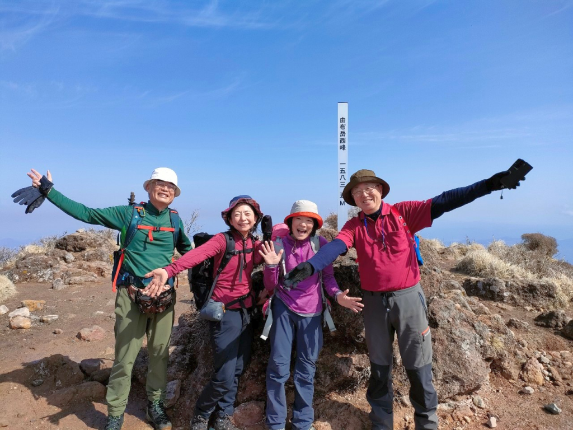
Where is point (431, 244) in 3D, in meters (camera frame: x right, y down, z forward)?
(2.31, 0.48, 5.62)

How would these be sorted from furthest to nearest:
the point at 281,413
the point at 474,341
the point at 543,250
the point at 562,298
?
the point at 543,250 → the point at 562,298 → the point at 474,341 → the point at 281,413

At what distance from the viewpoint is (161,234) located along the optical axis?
4.14 meters

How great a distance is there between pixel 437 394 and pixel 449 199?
8.37ft

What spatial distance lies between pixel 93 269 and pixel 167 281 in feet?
30.0

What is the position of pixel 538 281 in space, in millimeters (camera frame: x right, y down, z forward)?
(5963, 1572, 8352)

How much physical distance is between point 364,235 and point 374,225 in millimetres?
153

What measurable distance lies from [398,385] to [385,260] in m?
1.92

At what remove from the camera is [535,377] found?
16.1ft

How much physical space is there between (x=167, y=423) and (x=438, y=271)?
3.95 metres

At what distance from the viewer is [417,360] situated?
355 cm

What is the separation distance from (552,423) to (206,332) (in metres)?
4.32

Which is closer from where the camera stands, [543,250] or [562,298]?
[562,298]

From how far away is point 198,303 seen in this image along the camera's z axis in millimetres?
4094

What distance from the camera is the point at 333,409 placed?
4277 mm

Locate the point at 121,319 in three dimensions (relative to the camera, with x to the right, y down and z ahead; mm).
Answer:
(-1871, 1185, 4000)

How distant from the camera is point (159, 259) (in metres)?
4.09

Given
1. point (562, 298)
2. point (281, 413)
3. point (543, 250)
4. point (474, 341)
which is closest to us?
point (281, 413)

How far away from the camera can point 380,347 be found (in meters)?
3.69

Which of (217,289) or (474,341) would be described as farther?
(474,341)

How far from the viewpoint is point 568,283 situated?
369 inches

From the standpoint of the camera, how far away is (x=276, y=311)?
3811mm

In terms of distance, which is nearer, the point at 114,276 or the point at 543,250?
the point at 114,276
